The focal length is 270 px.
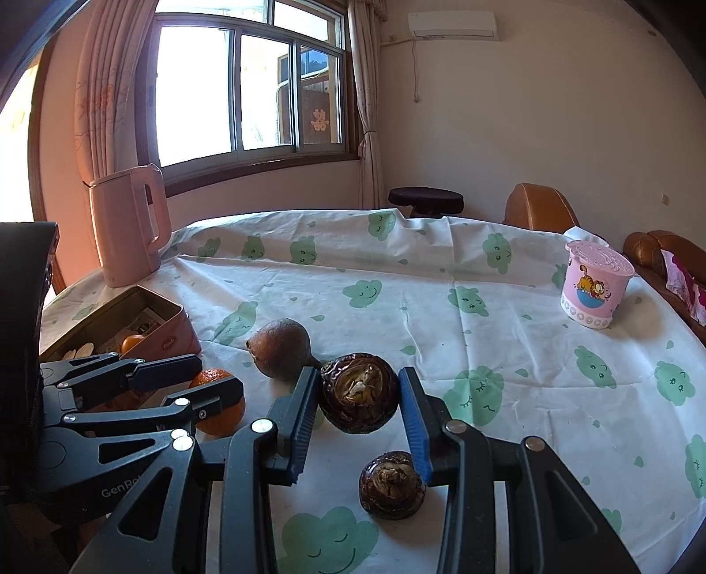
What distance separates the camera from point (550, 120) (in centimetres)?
138.1

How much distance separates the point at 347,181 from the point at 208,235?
1903 mm

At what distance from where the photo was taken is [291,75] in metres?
1.343

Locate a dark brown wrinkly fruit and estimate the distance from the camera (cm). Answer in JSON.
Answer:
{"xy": [358, 394], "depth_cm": 10.5}

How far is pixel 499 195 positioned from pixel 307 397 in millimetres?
2449

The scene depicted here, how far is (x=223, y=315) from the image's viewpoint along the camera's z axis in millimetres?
284

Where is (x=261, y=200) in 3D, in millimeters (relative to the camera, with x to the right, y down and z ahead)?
(-561, -612, 1455)

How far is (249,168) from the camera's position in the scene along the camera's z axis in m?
1.303

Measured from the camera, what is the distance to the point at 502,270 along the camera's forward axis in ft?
1.093

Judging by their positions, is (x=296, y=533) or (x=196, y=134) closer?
(x=296, y=533)

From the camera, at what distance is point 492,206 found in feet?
6.716

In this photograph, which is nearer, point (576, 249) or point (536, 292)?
point (576, 249)

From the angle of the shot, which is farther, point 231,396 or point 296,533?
point 231,396

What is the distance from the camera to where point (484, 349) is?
22.3 cm

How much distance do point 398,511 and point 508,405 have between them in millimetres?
116

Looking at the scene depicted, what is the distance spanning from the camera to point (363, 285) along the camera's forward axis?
33.9cm

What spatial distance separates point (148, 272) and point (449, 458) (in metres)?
0.557

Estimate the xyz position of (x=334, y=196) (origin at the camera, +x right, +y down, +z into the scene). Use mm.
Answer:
(-173, -848, 2021)
